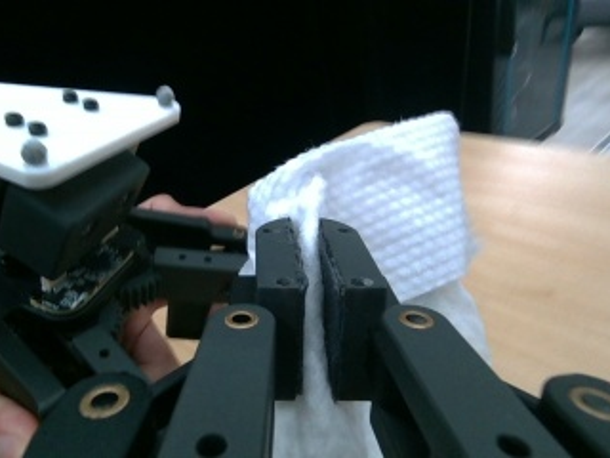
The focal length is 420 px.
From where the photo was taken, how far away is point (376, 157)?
0.352 ft

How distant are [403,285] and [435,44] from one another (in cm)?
140.6

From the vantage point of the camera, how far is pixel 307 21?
1.327 meters

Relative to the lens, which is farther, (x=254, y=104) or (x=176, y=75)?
(x=254, y=104)

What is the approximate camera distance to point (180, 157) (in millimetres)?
1110

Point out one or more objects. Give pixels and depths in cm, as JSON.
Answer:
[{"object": "white cloth wipe", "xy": [406, 180], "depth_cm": 11.0}]

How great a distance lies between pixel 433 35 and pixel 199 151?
0.815m

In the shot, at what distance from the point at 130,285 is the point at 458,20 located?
1386mm

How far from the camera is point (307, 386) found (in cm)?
8.1

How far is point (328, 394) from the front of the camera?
0.081m

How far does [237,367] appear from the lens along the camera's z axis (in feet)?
0.184

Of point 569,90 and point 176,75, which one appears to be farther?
point 569,90

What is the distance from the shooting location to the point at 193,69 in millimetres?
1082

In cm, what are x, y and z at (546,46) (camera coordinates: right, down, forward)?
(90.6, -68.9, 163.9)

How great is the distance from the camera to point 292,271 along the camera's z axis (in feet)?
0.259

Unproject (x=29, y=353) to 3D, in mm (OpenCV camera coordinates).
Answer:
(-76, 34, 107)

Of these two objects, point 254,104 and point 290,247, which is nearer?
point 290,247

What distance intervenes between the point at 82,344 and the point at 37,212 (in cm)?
4.2
